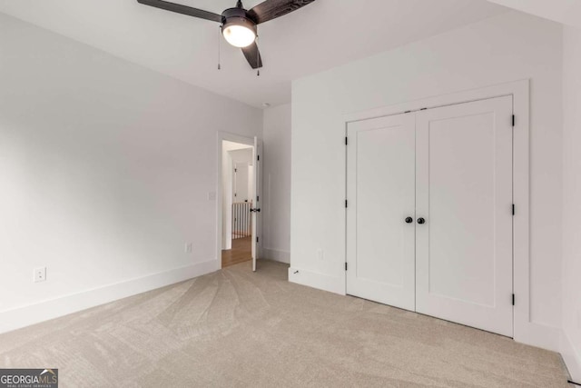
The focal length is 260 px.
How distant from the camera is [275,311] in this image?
2766 millimetres

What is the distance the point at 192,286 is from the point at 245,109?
2.99m

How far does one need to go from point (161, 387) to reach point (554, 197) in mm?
3158

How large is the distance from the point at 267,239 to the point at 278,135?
1.95 metres

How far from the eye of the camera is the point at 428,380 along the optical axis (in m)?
1.75

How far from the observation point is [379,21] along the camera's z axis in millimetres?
2391

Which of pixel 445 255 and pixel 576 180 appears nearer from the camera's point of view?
pixel 576 180

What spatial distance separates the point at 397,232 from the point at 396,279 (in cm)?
51

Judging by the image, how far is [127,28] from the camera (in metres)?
2.53

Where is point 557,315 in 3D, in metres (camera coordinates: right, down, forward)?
(2.09, 0.95, 2.06)

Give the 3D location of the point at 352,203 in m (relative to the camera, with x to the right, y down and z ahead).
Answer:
(0.75, 0.11, 3.18)

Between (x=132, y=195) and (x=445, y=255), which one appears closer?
(x=445, y=255)

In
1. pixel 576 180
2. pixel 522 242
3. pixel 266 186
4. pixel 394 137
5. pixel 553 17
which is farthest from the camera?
pixel 266 186

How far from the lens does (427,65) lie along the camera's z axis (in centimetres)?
266

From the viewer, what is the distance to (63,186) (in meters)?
2.68

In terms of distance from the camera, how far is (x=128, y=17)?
236 cm

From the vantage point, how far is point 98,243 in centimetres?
293

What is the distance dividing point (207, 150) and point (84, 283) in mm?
2231

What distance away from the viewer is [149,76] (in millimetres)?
3377

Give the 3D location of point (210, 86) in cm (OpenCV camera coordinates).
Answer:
(-119, -158, 390)

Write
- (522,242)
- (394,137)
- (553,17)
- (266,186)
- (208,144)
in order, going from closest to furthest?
(553,17), (522,242), (394,137), (208,144), (266,186)

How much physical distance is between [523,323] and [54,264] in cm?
432

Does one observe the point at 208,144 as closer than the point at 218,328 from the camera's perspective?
No
